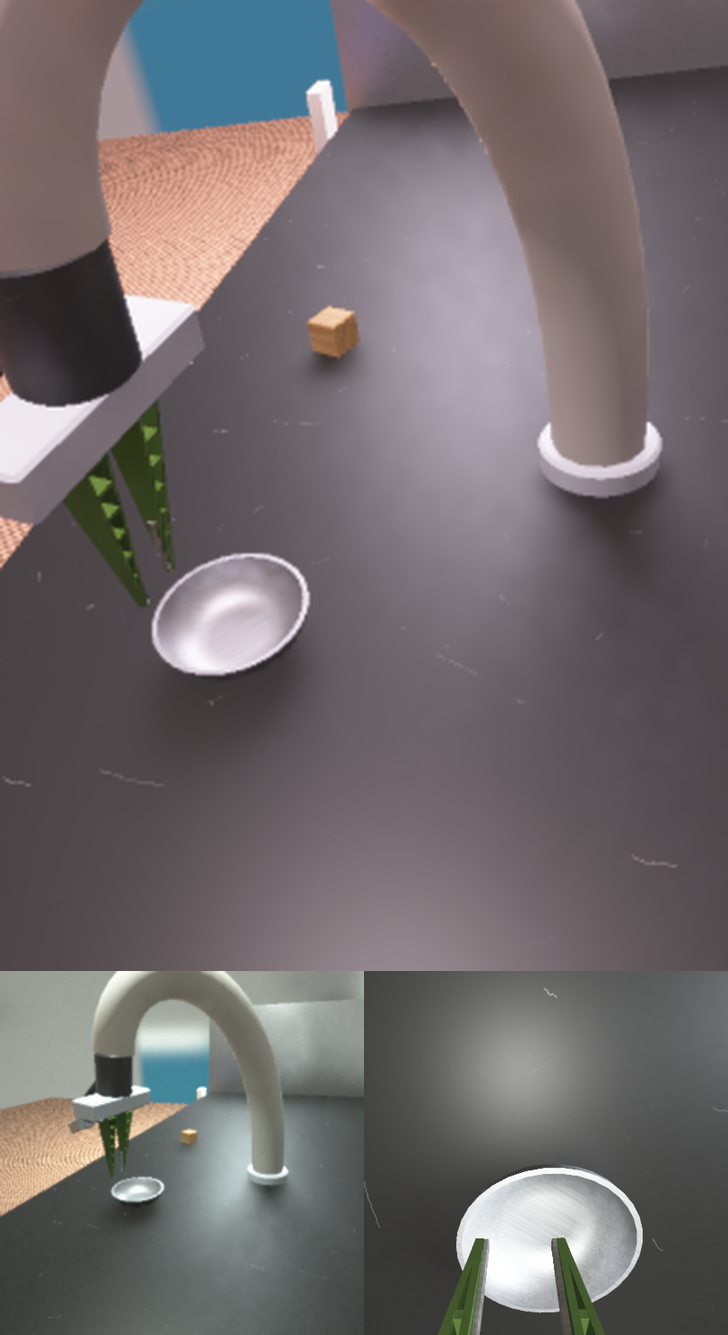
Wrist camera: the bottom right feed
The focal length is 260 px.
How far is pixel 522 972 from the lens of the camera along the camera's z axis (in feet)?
0.378

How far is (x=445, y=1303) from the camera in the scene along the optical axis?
0.638ft

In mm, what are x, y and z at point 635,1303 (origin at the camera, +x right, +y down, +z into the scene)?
(68, 119, 215)

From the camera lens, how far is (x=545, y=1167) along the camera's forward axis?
12.6cm

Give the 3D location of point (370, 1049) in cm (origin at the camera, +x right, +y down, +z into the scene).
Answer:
(-8.8, -5.1, 11.9)

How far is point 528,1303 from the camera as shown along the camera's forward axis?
0.165 metres

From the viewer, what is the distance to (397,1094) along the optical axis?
12.9 cm

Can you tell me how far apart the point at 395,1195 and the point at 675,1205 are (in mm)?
179

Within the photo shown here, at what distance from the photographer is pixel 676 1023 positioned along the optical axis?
133mm

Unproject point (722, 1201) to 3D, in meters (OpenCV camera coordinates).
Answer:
(0.112, 0.031, 0.182)

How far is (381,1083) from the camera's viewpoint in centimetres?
12.5

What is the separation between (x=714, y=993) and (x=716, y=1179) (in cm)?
10.5

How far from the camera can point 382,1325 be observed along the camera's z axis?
0.198m

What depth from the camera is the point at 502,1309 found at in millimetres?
203

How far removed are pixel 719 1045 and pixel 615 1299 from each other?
186 mm
